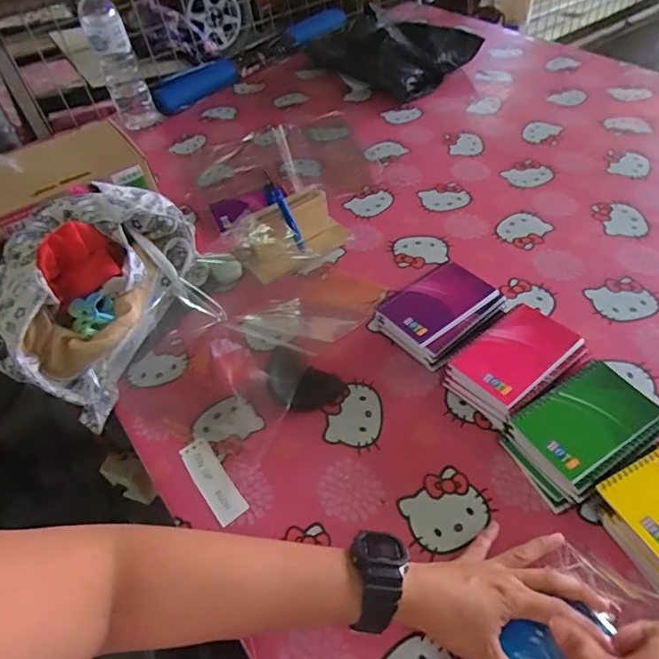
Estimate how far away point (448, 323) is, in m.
0.60
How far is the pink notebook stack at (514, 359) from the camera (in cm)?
57.0
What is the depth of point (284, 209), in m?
0.71
